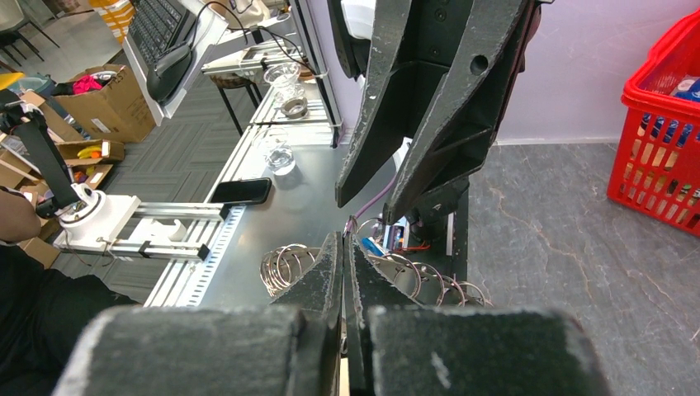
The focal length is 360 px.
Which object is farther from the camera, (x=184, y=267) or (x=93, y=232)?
(x=93, y=232)

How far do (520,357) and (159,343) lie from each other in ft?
0.107

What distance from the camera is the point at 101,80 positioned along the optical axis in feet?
8.451

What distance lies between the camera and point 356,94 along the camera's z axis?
84.8cm

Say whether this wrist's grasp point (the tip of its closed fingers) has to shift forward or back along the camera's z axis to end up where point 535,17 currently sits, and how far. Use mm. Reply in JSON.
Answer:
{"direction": "forward", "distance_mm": 32}

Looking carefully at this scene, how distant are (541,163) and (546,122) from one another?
139 mm

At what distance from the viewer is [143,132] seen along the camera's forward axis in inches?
108.02

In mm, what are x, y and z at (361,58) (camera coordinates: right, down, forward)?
(19, -210, 530)

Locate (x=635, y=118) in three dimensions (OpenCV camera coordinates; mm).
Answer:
(404, -114, 497)

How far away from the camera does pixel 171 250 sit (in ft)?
2.519

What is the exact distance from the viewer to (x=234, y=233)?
0.791 m

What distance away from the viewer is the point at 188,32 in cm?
58.5

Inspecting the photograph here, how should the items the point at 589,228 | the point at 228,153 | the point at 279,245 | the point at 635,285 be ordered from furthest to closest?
the point at 228,153
the point at 279,245
the point at 589,228
the point at 635,285

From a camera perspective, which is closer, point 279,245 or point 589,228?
point 589,228

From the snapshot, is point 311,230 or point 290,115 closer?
point 311,230

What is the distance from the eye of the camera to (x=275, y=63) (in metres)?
1.246

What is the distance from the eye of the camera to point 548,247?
609 mm

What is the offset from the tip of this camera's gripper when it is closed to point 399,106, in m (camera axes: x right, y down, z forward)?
(0.029, -0.067, 0.042)

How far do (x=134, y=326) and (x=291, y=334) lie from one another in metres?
0.015

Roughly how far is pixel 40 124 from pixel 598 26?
44.66 inches

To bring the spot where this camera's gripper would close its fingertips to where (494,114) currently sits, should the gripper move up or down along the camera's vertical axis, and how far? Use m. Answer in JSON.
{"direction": "up", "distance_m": 0.063}

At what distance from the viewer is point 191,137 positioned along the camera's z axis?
2598 millimetres

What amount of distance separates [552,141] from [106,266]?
220.8 cm

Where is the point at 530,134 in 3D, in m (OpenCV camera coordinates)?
(0.433, -0.153, 0.844)

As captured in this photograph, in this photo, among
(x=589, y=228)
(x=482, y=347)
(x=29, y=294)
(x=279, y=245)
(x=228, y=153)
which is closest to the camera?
(x=482, y=347)

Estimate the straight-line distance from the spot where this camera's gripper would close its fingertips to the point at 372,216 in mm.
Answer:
586

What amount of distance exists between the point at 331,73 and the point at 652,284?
0.710 metres
